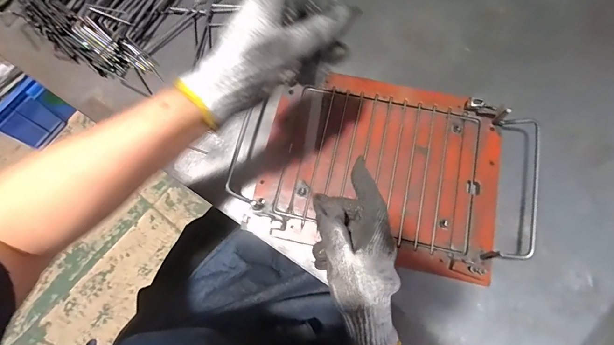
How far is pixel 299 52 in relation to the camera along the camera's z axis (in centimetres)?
25.6

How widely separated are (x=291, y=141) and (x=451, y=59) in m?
0.269

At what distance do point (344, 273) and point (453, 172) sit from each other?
0.744ft

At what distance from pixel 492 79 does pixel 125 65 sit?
541 millimetres

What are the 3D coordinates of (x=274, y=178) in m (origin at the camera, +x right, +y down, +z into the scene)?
(-0.044, 0.008, 0.448)

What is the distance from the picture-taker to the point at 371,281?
0.299m

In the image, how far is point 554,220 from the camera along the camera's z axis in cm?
43.0

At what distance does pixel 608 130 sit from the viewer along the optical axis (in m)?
0.479

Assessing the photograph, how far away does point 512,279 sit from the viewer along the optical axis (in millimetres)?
406

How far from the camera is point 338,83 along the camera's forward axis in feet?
1.566

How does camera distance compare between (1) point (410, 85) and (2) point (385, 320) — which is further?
(1) point (410, 85)

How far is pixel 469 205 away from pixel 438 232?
0.179ft

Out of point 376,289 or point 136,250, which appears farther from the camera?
point 136,250

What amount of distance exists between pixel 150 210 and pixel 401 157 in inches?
39.06

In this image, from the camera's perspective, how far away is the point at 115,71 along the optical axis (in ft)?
1.644

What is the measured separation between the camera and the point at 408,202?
42.8cm

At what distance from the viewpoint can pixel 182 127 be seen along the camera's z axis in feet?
0.853

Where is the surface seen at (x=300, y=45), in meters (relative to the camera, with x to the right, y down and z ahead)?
(-0.005, -0.096, 0.256)

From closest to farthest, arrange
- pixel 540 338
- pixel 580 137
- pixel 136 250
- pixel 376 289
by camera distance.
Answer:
1. pixel 376 289
2. pixel 540 338
3. pixel 580 137
4. pixel 136 250

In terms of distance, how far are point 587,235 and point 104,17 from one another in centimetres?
70.5

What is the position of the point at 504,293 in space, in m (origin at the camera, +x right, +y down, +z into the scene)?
(0.236, 0.146, 0.405)

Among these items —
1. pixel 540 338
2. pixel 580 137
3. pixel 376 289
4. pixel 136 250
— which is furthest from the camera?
pixel 136 250

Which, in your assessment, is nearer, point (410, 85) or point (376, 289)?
point (376, 289)
